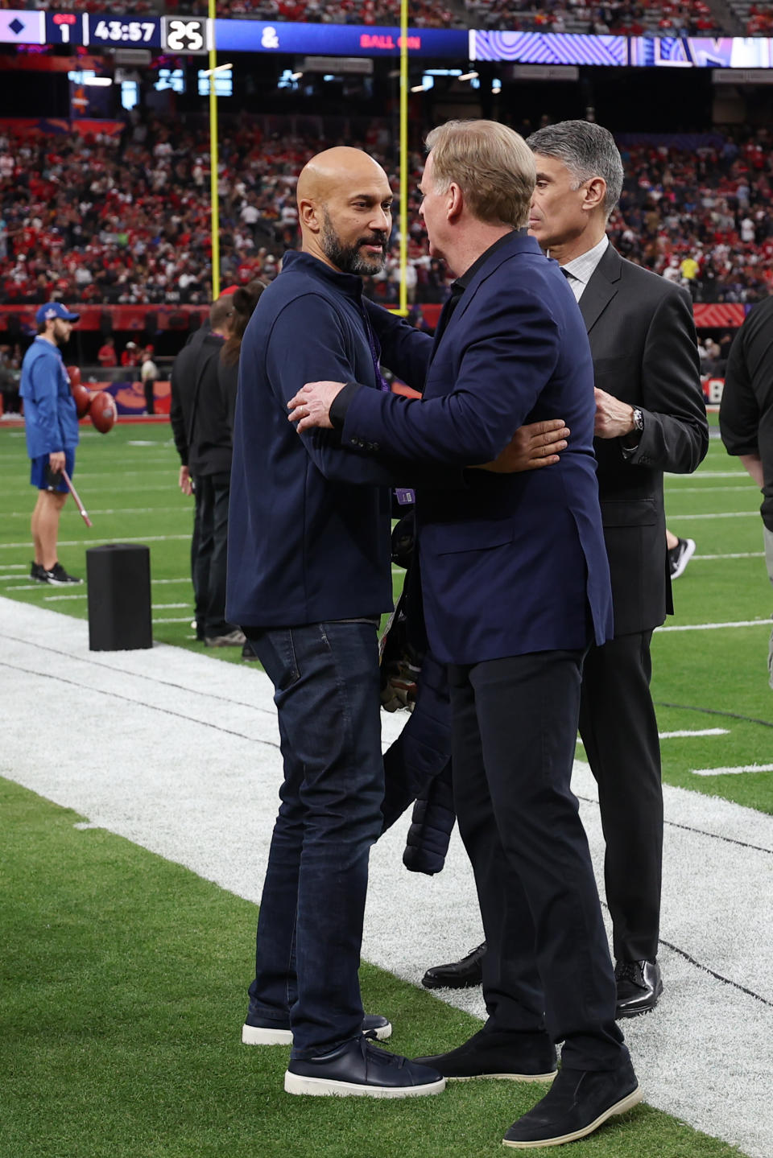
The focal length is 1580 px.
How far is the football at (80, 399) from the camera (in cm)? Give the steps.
Edge pixels: (78, 383), (86, 416)
Physical span ≈ 28.8 cm
Span in pixels = sqrt((86 - 78)^2 + (416 - 383)^2) = 34 px
Depth = focal length * physical span / span in pixels = 1580 * 28.8 / 34 = 1338.4 cm
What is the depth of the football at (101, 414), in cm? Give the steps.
Edge pixels: (103, 391), (103, 434)
Physical span ≈ 38.4 cm
Span in pixels = 434 - 391 = 43 px
Depth = focal length * physical span / span in pixels = 1580 * 38.4 / 43 = 1411.0 cm
